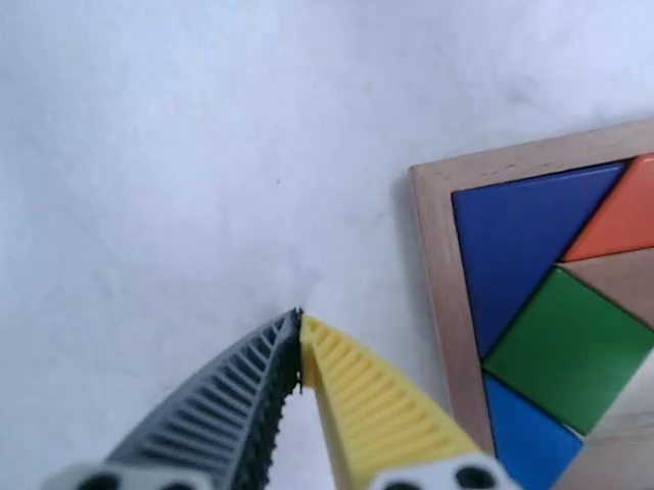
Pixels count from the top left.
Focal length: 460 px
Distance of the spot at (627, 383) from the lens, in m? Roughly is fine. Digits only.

0.13

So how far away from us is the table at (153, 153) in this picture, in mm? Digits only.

145

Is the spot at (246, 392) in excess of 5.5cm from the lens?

Yes.

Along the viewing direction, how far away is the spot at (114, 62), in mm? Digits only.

145

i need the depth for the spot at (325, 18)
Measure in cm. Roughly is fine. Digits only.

14

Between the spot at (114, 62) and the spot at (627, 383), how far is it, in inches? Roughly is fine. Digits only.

7

